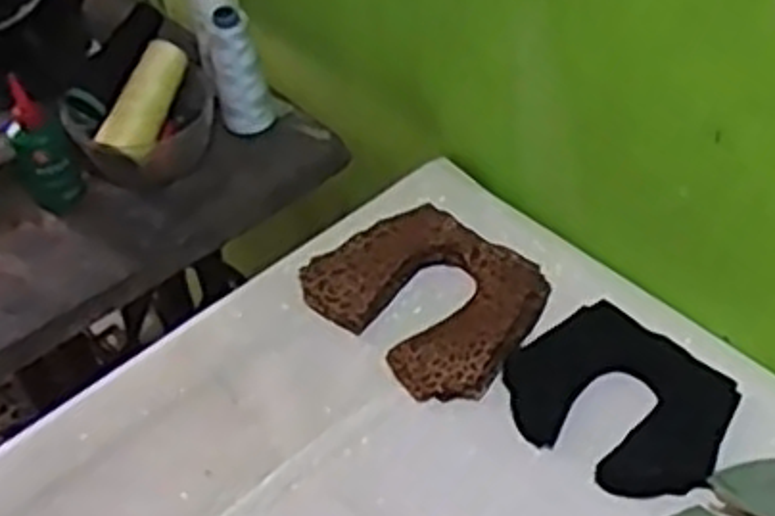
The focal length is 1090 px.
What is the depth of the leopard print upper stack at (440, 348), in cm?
83.1
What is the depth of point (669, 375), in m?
0.764
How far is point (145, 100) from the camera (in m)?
0.900
